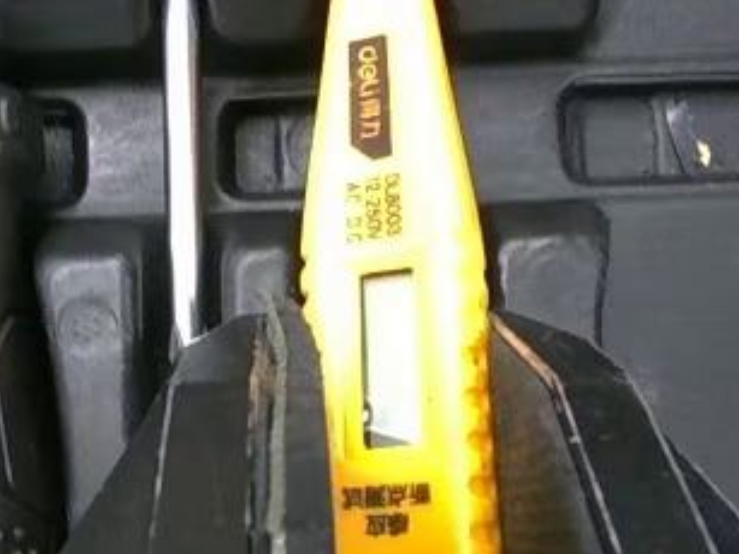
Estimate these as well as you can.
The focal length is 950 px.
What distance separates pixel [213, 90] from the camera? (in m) 0.125
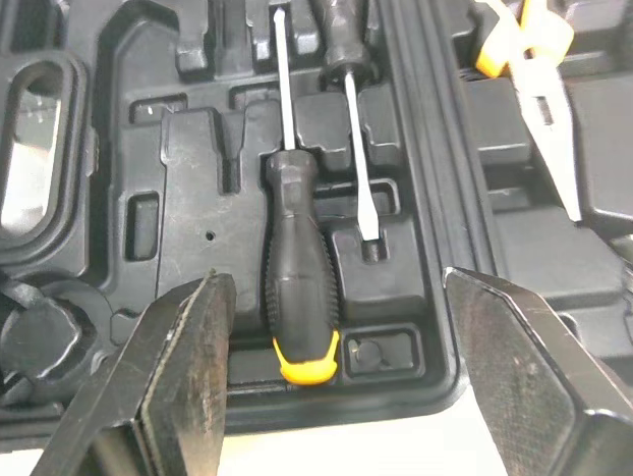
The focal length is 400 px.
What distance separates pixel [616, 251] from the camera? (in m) 0.134
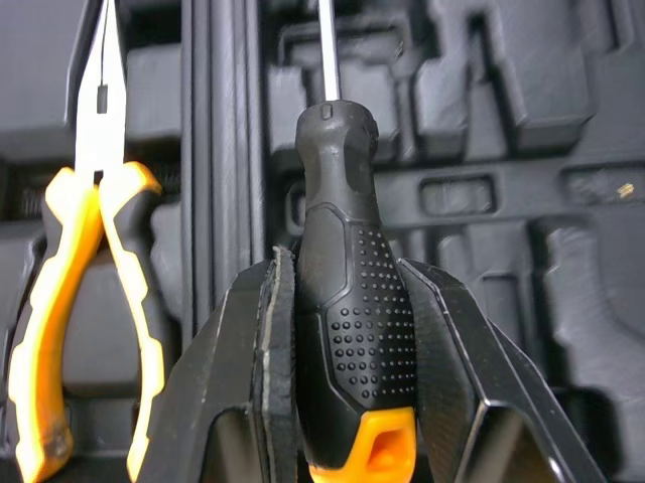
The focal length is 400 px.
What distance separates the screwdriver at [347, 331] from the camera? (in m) 0.076
